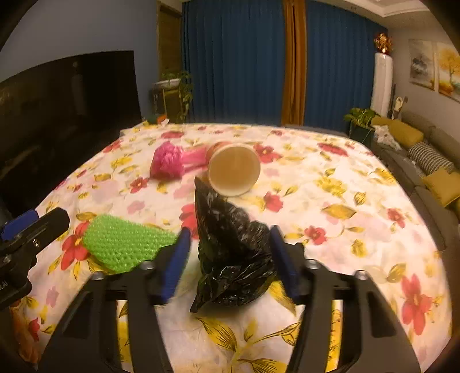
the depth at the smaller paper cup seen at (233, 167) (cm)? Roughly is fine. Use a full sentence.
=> From where the picture was taken, the smaller paper cup seen at (233, 167) is about 23 cm away.
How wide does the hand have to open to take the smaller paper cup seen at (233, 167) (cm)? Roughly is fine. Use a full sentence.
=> The real-world width of the smaller paper cup seen at (233, 167) is close to 7 cm.
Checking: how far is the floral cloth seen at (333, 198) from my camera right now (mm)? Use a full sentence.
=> The camera is separated from the floral cloth seen at (333, 198) by 231 mm.
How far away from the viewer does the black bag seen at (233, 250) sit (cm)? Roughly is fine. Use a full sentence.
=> Along the camera's viewing axis, the black bag seen at (233, 250) is 11 cm out.
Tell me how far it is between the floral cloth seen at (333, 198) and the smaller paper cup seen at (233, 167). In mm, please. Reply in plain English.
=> Straight-line distance, the floral cloth seen at (333, 198) to the smaller paper cup seen at (233, 167): 154 mm.
